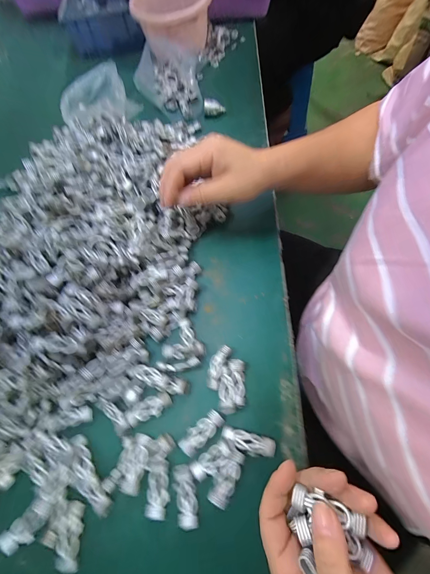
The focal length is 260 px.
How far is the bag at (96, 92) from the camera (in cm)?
42.9
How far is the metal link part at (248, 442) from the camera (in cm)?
24.6
